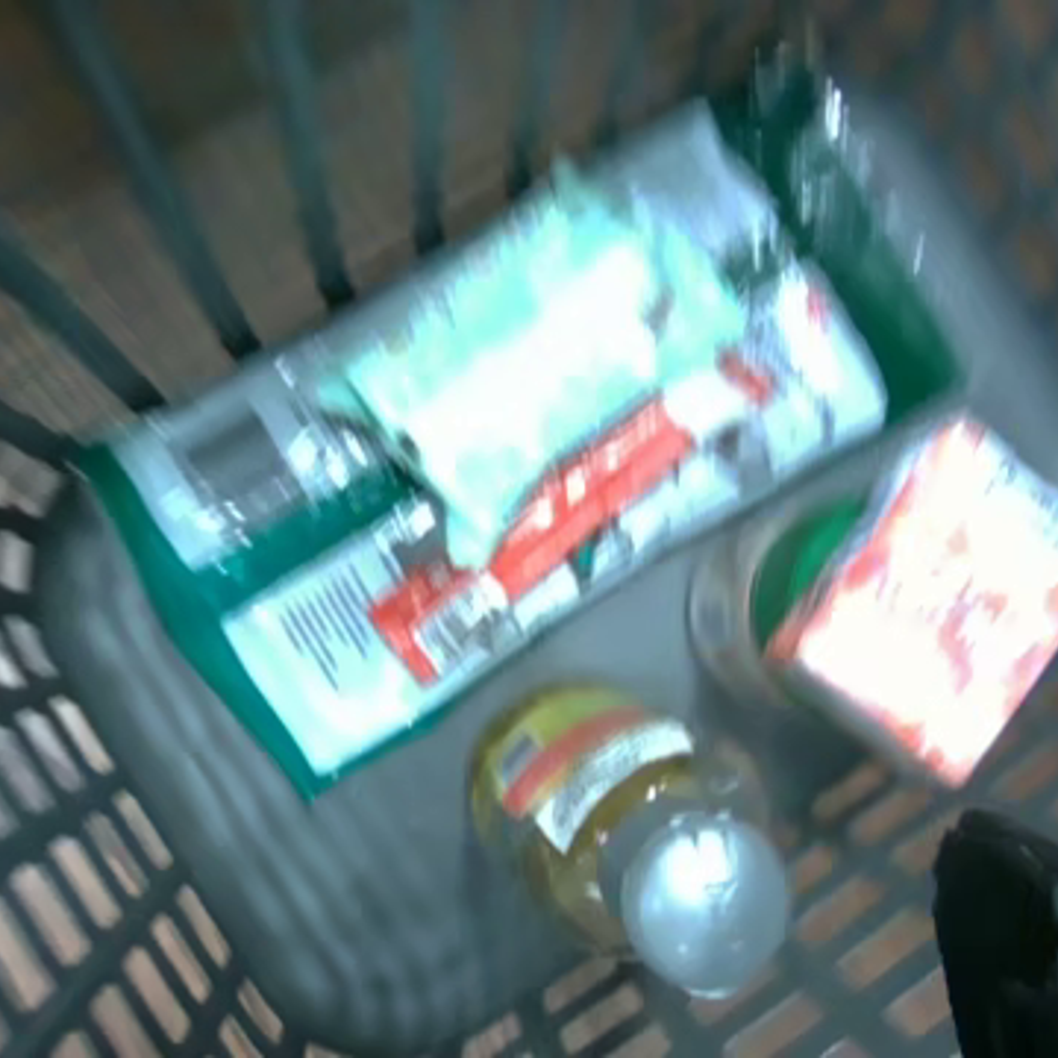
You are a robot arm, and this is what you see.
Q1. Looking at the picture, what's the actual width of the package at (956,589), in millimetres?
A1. ~54 mm.

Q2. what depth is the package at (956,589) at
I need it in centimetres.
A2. ~23 cm.

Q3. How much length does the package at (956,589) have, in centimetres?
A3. ~8 cm.

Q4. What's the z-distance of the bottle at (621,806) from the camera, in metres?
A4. ~0.19 m.

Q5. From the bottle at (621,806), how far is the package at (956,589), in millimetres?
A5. ~106 mm.

